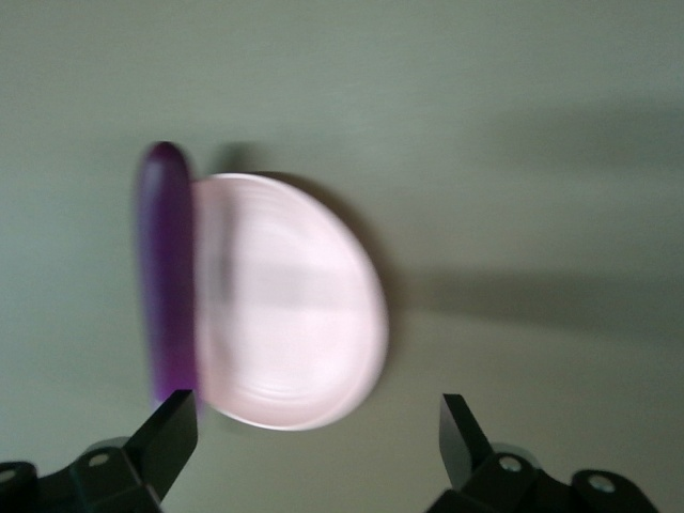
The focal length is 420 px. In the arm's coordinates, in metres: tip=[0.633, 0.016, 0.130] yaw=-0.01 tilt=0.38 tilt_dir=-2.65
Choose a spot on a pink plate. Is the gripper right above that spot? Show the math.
Pink plate: pixel (293, 312)
Spot straight below the gripper: (392, 304)
Offset right in the picture ≈ -0.073 m
Offset up in the picture ≈ -0.013 m
Picture right, in the arm's axes = (cos(yaw), sin(yaw)) = (cos(-0.01), sin(-0.01)) = (1.000, -0.010)
Picture up, in the arm's axes = (-sin(yaw), cos(yaw)) = (0.010, 1.000)
Move = offset right × picture right + offset up × picture up = -0.073 × (1.000, -0.010) + (-0.013) × (0.010, 1.000) = (-0.073, -0.012) m
Target = tip + move = (0.633, 0.016) + (-0.073, -0.012) = (0.560, 0.004) m
Length of the move = √((-0.073)² + (-0.012)²) = 0.074 m
Lined up (within 0.02 m)? 0.074 ≥ 0.02, so no
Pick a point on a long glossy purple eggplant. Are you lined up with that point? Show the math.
Long glossy purple eggplant: pixel (165, 195)
Spot straight below the gripper: (392, 304)
Offset right in the picture ≈ -0.123 m
Offset up in the picture ≈ 0.078 m
Picture right, in the arm's axes = (cos(yaw), sin(yaw)) = (cos(-0.01), sin(-0.01)) = (1.000, -0.010)
Picture up, in the arm's axes = (-sin(yaw), cos(yaw)) = (0.010, 1.000)
Move = offset right × picture right + offset up × picture up = -0.123 × (1.000, -0.010) + 0.078 × (0.010, 1.000) = (-0.122, 0.079) m
Target = tip + move = (0.633, 0.016) + (-0.122, 0.079) = (0.511, 0.095) m
Length of the move = √((-0.122)² + 0.079²) = 0.145 m
Lined up (within 0.02 m)? 0.145 ≥ 0.02, so no
